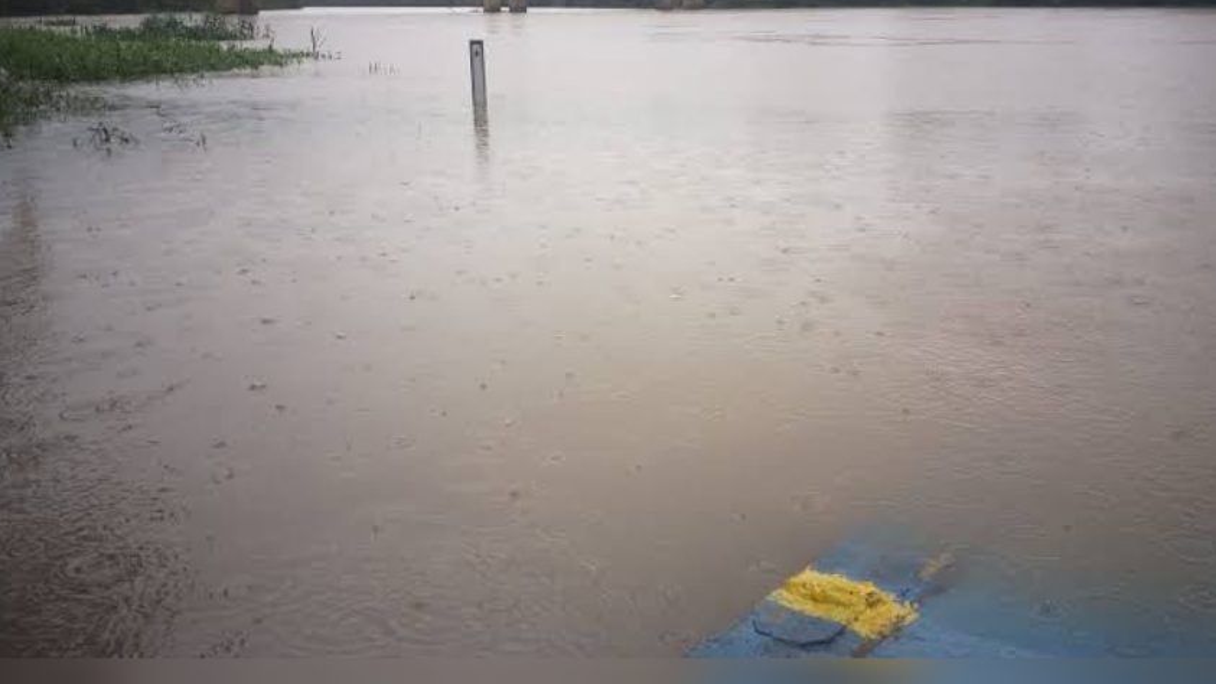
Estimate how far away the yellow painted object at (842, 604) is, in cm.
305.7
